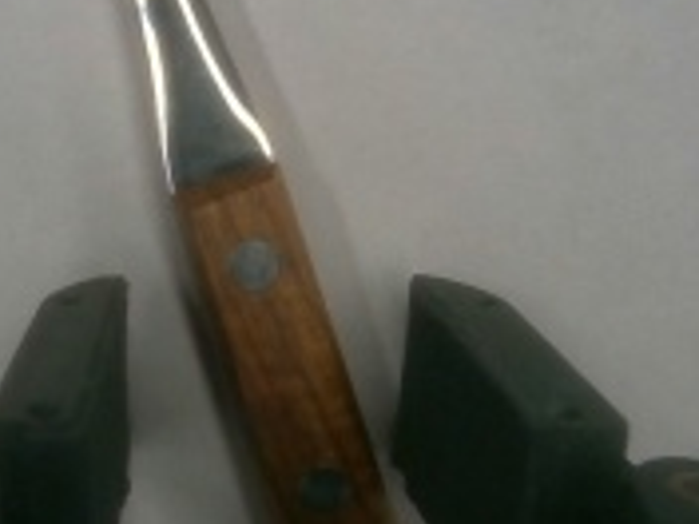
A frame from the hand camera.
What is the distance between the camera and the spot at x=375, y=49? Measure in cm. Answer in JSON.
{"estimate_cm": 11.2}

In the actual world, the spot at x=375, y=49 is how far from the handle at x=283, y=387? Measure in cm. Answer in JSON.
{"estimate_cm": 4.4}

How far off is the handle at x=283, y=387 from whoever took this picture? Measure in cm. Answer in JSON.
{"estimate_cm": 10.3}

What is the distance between the camera and the spot at x=403, y=267? Measure in cm. Answer in JSON.
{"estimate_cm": 11.3}

Say the depth of the spot at x=200, y=271. Measure in cm. Answer in JSON.
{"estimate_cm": 10.4}

Is the spot at x=311, y=65 nearer than 20 centimeters to the camera or not? Answer in JSON.
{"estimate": true}

Find the real distance, not the image one, between the spot at x=403, y=267 and the spot at x=454, y=240. Measure in cm. Answer in JSON.
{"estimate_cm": 0.7}

Distance of the spot at x=315, y=319 relative to the spot at x=311, y=65? Measure in cm. Answer in JSON.
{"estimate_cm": 3.3}

